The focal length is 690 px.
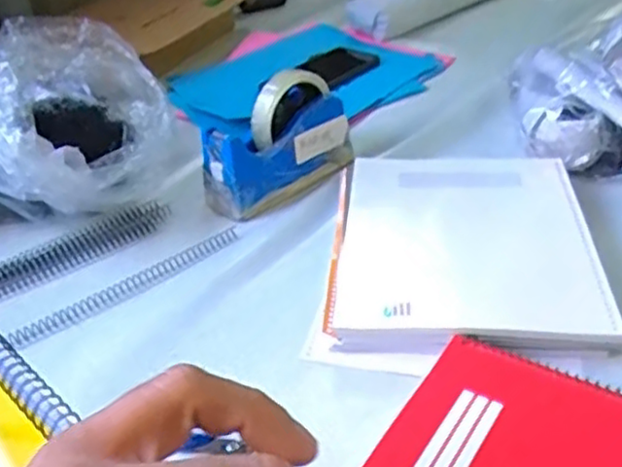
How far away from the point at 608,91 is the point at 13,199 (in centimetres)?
57.8

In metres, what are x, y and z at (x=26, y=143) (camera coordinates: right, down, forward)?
(-0.250, -0.079, 0.603)

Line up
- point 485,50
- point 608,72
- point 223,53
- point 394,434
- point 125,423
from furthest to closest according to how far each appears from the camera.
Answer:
point 223,53 → point 485,50 → point 608,72 → point 394,434 → point 125,423

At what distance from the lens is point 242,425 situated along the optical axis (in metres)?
0.158

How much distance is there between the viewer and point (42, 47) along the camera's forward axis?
675 millimetres

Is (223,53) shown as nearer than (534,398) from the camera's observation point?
No

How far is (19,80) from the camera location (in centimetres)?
62.4

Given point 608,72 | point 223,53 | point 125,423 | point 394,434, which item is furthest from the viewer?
point 223,53

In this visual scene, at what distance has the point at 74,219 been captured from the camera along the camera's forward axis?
0.673m

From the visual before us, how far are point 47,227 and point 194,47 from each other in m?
0.437

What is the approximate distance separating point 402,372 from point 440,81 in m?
0.516

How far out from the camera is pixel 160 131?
2.278 feet

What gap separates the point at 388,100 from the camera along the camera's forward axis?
865mm

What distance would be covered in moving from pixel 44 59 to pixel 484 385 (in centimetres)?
51.1

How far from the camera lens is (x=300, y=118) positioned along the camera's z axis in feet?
2.281

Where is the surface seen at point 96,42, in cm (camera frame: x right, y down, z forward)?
(-21.8, -19.4, 69.7)

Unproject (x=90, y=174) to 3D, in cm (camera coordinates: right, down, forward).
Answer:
(-19.9, -5.3, 62.0)

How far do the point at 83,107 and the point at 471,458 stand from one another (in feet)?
1.883

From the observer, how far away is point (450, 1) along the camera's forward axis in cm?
105.5

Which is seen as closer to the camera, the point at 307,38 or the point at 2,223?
the point at 2,223

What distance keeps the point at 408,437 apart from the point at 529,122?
377 mm

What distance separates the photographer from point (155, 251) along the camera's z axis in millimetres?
628
